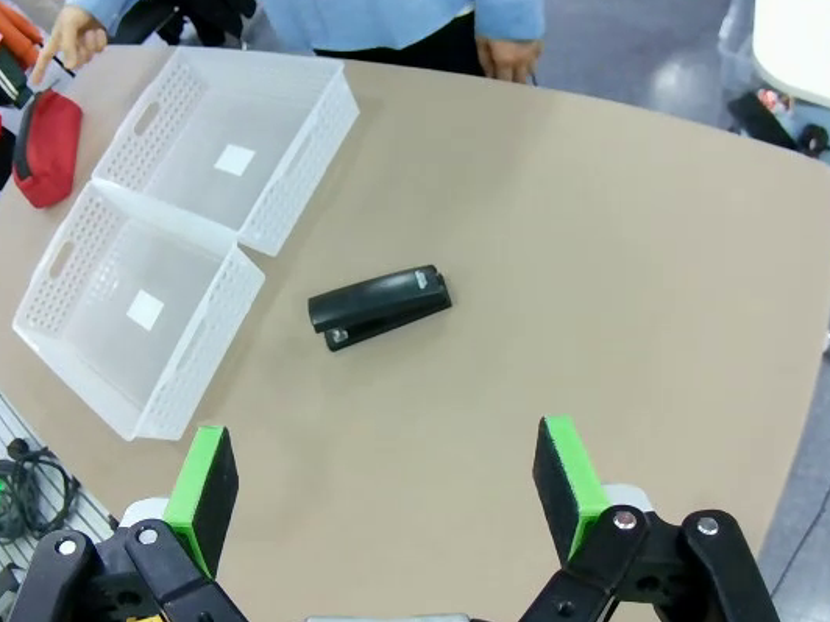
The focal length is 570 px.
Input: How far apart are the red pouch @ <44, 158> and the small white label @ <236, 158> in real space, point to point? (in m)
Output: That's roughly 0.347 m.
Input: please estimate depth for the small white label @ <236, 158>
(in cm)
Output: About 66.1 cm from the camera.
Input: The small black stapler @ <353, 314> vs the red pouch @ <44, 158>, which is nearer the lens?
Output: The small black stapler is closest.
